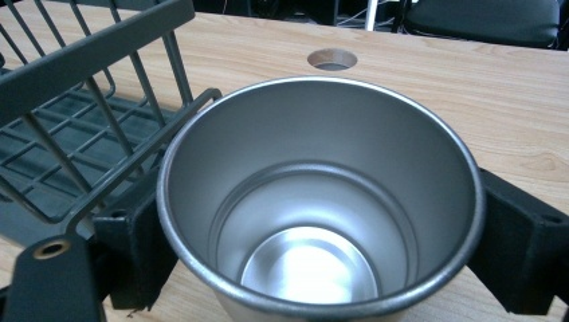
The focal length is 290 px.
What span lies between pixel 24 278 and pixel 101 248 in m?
0.013

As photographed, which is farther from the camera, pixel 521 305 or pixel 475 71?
pixel 475 71

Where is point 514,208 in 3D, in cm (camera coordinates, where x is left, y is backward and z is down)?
(-5.0, -6.2, 1.0)

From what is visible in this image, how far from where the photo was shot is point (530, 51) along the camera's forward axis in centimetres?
28.2

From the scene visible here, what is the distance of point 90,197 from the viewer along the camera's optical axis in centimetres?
9.4

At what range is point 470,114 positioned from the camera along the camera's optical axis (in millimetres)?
217

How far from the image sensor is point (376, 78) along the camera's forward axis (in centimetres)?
25.8

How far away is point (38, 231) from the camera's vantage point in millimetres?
140

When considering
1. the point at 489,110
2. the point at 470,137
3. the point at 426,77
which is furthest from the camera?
the point at 426,77

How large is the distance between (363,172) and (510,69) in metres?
0.253

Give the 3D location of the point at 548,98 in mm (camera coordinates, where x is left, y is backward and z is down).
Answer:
(-207, -226, -50)

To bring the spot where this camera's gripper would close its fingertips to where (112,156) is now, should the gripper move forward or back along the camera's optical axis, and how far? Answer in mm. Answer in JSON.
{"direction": "forward", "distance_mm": 36}

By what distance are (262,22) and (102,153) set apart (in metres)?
0.288

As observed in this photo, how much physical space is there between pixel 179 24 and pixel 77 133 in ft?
0.303

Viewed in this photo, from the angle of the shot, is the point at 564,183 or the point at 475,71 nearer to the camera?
the point at 564,183

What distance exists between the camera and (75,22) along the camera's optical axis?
0.398m

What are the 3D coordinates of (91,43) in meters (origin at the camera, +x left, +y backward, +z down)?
(0.055, -0.083, -0.034)

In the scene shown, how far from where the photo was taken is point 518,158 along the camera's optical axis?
0.183 metres

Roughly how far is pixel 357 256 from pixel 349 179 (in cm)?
3.1

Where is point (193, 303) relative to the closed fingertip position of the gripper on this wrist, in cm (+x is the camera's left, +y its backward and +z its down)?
(4.9, -1.7, 5.5)

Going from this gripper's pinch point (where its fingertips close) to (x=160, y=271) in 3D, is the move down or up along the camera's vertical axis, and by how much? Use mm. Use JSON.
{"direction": "down", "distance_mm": 19}

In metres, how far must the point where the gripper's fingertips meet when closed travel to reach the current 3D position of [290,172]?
0.009

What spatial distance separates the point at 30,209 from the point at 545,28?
100.0 centimetres

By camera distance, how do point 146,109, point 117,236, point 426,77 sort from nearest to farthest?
1. point 117,236
2. point 146,109
3. point 426,77

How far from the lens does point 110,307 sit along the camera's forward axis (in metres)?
0.120

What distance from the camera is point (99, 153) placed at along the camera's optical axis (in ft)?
0.491
